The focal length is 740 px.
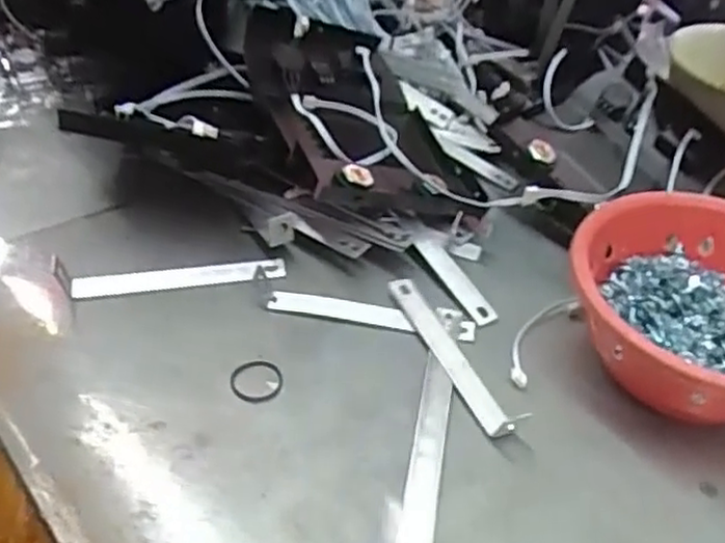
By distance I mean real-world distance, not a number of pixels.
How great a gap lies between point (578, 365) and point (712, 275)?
112 mm

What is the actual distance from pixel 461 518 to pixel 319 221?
26.1cm

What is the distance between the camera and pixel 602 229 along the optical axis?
0.482m

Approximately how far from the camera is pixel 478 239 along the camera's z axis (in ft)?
1.904

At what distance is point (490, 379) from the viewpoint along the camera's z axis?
0.468 m

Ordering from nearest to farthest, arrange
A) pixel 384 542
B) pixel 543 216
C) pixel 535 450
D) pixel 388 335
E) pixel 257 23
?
1. pixel 384 542
2. pixel 535 450
3. pixel 388 335
4. pixel 543 216
5. pixel 257 23

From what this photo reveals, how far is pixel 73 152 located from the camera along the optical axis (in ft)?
2.251

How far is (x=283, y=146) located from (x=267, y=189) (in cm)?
5.3

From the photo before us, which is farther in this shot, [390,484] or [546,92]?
[546,92]

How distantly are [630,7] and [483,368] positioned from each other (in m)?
0.450

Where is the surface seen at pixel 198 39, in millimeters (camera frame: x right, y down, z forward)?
(-145, -207, 697)

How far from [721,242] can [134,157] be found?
48.8cm

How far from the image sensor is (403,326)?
50.5 centimetres

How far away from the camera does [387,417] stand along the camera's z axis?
1.439 feet

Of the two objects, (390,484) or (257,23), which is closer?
(390,484)

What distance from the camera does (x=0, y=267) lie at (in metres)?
0.527

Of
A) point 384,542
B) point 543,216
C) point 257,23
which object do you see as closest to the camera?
point 384,542

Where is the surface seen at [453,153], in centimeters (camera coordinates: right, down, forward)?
(8.5, -10.9, 68.9)

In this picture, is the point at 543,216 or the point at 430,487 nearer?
the point at 430,487

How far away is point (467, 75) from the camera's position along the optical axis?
70.0 cm

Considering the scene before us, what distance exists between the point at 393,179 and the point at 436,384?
0.187 m

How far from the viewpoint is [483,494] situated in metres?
0.400

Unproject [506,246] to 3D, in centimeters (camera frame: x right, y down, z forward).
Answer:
(11.4, -1.9, 57.7)
